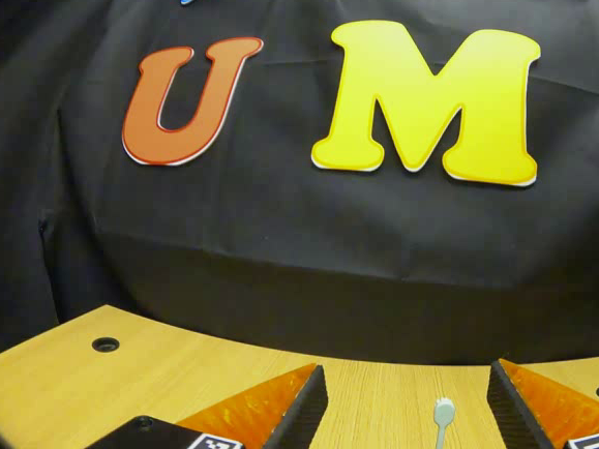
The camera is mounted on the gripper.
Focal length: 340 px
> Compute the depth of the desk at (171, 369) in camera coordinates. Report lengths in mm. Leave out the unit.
464
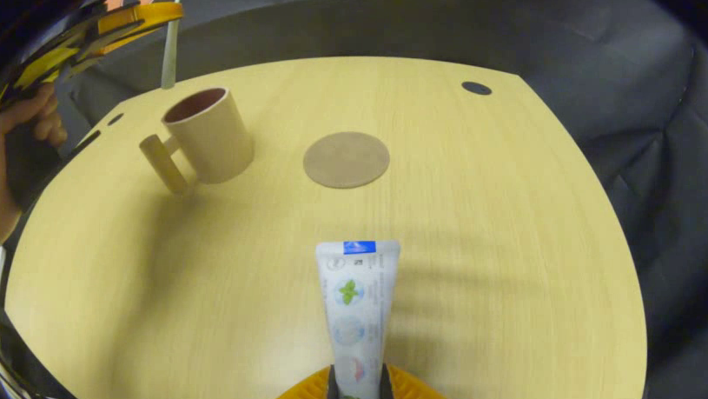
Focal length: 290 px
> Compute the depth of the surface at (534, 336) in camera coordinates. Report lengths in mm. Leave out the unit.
166
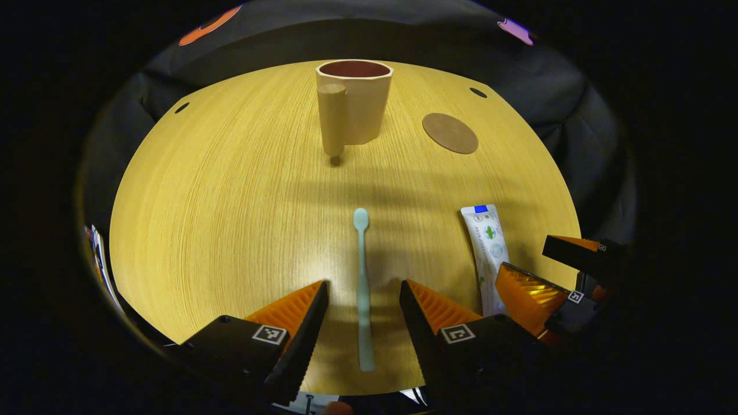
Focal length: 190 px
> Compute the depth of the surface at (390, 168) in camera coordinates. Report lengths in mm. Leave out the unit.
192
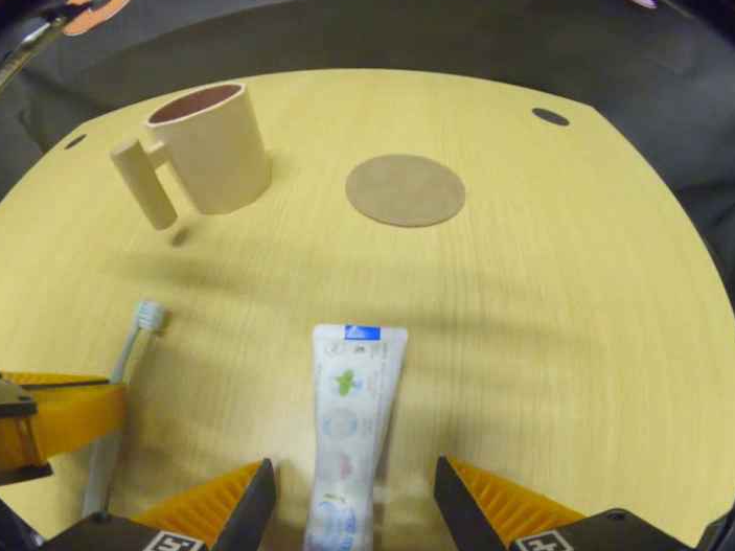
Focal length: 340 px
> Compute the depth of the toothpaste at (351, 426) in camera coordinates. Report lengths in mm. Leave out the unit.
139
